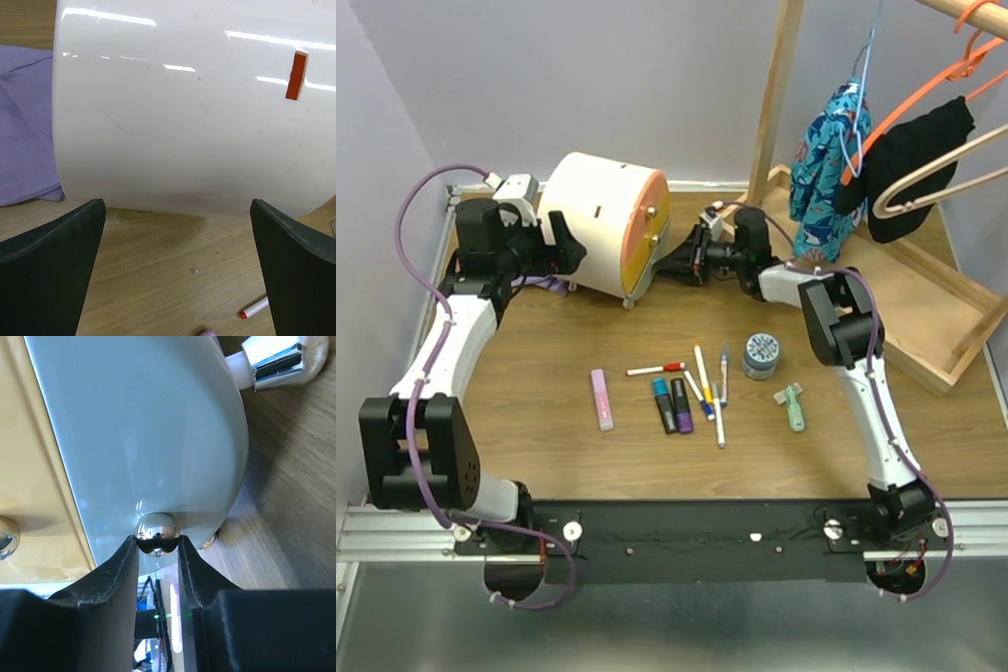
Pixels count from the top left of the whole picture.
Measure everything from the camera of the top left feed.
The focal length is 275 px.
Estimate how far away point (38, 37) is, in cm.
34.5
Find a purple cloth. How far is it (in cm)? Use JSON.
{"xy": [5, 125], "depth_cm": 27.7}
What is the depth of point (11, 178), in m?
0.274
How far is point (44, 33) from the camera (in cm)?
34.8
